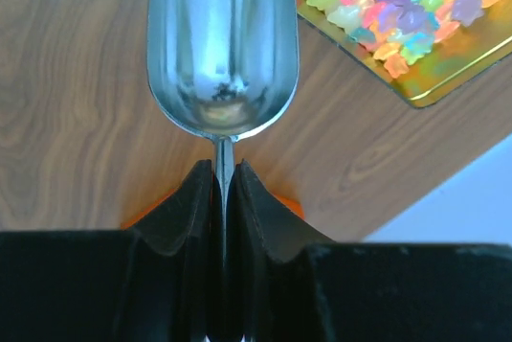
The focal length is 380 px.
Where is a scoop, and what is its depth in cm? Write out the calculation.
Pixel: (223, 35)
Edges: (148, 79), (297, 79)
Span in the image = 297 − 148 = 149 px
Real span ≈ 5.2 cm
Depth = focal length × real span / span in the image = 380 × 5.2 / 149 = 13.3 cm
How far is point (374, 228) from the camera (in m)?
0.59
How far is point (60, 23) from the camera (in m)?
0.25
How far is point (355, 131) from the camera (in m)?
0.39
